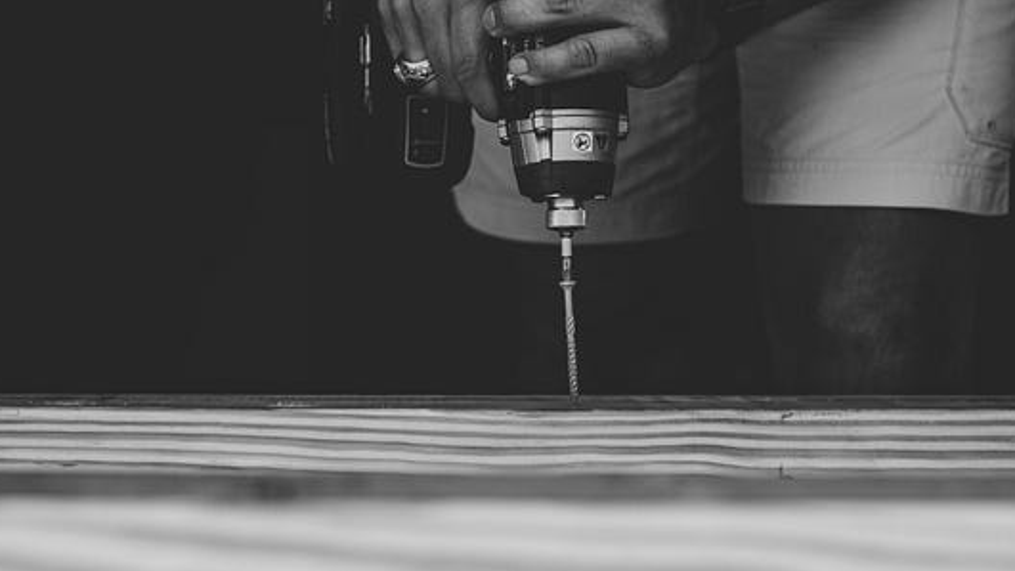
In terms of depth, which comes first from the camera: the drill bit near (570, 316) or the white shorts near (813, 65)?
A) the drill bit B) the white shorts

A

How far is the cordless drill near (442, 130) from where the picture was taken?
A) 1.5m B) 2.7m C) 0.8m

A

Please tell me the depth of the drill battery pack near (377, 96) as seen from the camera.
A) 0.7m B) 1.5m

B

Of the surface at (601, 449) and the surface at (629, 237), is the latter farther from the camera?
A) Yes B) No

A

So is the surface at (738, 512) further from the camera than 1.2m, would you say?
A) Yes B) No

B

I want to know how far the surface at (555, 159) is from the camera.
A) 1.3m B) 0.6m

A

Between the white shorts near (813, 65) and the cordless drill near (442, 130), how far is it?
A) 0.5m B) 0.9m C) 1.6m D) 0.3m

D

